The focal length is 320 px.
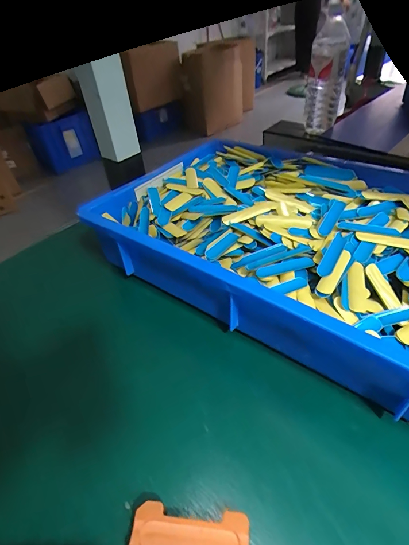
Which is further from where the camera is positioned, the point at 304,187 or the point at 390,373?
the point at 304,187

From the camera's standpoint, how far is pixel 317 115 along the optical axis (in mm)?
661

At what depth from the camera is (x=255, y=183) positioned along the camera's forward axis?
428mm

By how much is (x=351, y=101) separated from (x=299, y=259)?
959mm

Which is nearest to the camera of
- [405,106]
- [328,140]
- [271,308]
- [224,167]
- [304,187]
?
[271,308]

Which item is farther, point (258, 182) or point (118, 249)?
point (258, 182)

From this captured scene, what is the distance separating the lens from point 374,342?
220 mm

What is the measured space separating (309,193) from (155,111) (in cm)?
237.1

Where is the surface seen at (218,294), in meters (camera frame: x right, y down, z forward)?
(0.013, 0.020, 0.292)

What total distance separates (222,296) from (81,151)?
2.432m

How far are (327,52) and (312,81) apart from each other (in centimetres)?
6.9

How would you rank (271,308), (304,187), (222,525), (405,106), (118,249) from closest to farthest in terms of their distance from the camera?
(222,525) < (271,308) < (118,249) < (304,187) < (405,106)

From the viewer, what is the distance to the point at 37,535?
0.732 ft

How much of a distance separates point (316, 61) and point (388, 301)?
21.09 inches

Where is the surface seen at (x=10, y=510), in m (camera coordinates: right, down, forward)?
(-0.147, 0.180, 0.242)

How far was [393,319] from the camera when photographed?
28.4cm

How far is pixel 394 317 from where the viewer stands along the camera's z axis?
0.284 m

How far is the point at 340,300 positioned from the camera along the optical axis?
0.291 m

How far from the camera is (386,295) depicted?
1.008 feet

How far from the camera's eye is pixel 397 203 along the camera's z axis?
0.377 metres

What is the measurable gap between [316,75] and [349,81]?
0.476 m

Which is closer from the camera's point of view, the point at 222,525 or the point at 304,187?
the point at 222,525

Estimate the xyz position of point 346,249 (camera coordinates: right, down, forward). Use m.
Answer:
(0.146, -0.024, 0.328)
